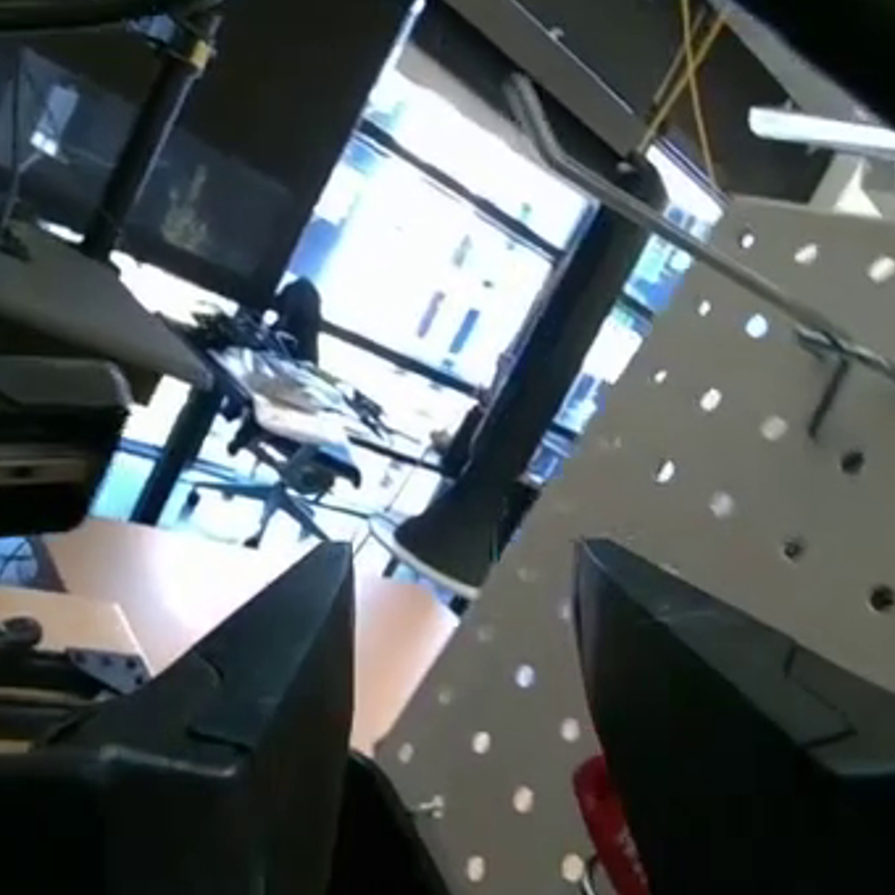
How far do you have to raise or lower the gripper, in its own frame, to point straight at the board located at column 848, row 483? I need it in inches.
1.1 inches down.

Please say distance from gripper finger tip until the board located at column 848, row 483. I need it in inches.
5.5 inches.

